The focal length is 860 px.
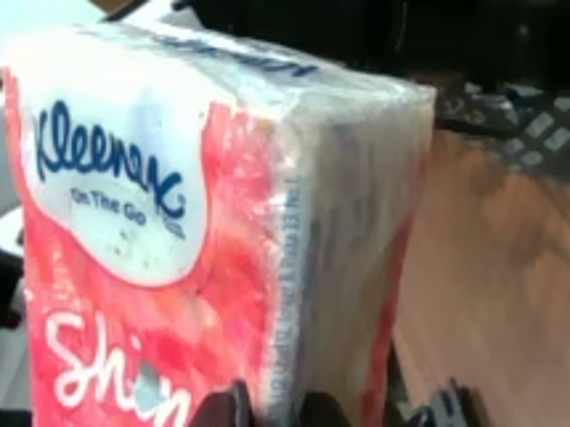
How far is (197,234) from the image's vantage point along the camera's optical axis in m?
0.099

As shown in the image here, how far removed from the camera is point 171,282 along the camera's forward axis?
0.104 metres

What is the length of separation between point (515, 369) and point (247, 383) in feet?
2.022

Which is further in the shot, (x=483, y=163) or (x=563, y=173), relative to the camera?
(x=483, y=163)

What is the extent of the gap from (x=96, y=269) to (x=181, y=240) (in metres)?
0.017

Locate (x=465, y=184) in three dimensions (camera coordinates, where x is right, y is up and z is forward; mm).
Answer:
(186, 31, 896)

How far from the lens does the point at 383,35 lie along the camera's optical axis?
41.4 cm

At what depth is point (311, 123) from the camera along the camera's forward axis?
0.289 ft

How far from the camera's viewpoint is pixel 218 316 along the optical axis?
99 mm

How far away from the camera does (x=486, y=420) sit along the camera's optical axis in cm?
67.7

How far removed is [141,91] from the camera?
0.100 m

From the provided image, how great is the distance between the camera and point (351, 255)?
3.83 inches

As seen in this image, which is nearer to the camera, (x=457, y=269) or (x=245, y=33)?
(x=245, y=33)

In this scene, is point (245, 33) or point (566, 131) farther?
point (566, 131)

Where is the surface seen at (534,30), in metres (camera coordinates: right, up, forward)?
(0.129, 0.095, 0.439)

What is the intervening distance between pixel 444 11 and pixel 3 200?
23.8 centimetres

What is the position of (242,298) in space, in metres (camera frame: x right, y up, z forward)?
(-0.005, -0.009, 0.096)

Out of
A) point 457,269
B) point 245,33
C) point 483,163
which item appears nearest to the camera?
point 245,33

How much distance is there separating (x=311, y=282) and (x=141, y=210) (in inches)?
0.95

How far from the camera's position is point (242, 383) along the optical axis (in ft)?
0.315

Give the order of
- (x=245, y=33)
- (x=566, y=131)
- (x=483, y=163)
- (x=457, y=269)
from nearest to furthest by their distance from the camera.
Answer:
(x=245, y=33)
(x=566, y=131)
(x=457, y=269)
(x=483, y=163)

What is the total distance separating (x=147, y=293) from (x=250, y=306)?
0.67 inches

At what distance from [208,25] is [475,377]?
42.8 cm
